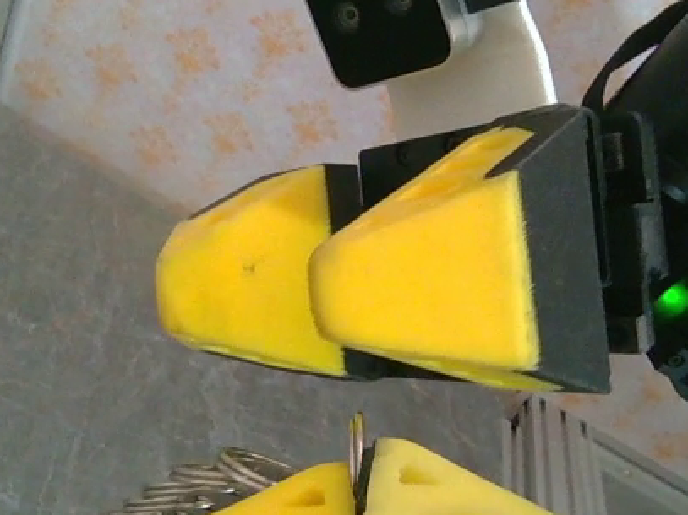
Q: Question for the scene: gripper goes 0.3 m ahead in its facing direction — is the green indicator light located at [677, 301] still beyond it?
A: No
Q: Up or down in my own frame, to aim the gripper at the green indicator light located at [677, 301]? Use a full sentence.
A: To aim directly at the green indicator light located at [677, 301], the end effector must shift, in its own frame, down.
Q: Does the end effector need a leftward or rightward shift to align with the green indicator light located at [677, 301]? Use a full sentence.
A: Aligning the TCP with the green indicator light located at [677, 301] requires a shift to the right.
